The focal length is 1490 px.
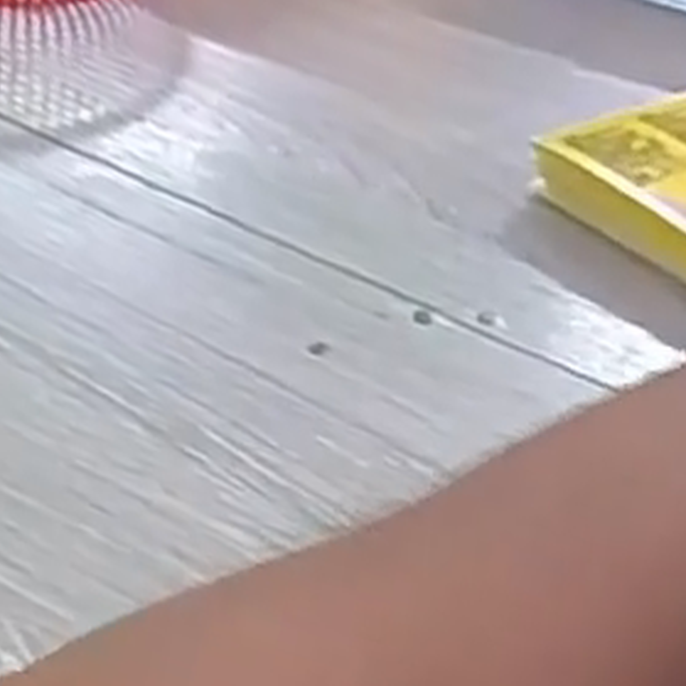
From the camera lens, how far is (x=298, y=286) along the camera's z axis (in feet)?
1.360

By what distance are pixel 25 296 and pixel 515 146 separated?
0.182m

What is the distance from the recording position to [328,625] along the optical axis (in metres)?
0.200

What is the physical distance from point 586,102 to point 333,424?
8.70 inches

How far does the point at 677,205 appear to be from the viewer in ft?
1.443

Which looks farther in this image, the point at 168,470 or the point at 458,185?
the point at 458,185

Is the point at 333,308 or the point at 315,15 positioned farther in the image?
the point at 315,15

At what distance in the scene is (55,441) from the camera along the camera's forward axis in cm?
35.1

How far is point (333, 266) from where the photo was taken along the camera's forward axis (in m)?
0.426

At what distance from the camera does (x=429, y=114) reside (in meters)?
0.517

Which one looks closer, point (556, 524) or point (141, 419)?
point (556, 524)

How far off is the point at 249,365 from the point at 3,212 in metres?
0.099

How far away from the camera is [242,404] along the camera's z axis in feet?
1.215

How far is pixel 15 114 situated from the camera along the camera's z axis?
1.571 ft

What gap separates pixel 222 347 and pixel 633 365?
0.109 m

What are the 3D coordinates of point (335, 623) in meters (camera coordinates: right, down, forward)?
(-0.001, 0.038, 0.199)

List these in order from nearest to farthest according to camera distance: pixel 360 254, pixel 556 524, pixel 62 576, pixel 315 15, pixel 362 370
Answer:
pixel 556 524 < pixel 62 576 < pixel 362 370 < pixel 360 254 < pixel 315 15

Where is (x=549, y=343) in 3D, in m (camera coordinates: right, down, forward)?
(0.056, 0.000, 0.407)

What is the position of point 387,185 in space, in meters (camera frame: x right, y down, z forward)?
(0.014, -0.049, 0.465)

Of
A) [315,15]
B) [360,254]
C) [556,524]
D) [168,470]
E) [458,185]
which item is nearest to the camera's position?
[556,524]

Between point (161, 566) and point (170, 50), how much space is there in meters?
0.263

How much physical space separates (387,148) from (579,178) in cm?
6.8

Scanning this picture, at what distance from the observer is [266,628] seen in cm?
20.3
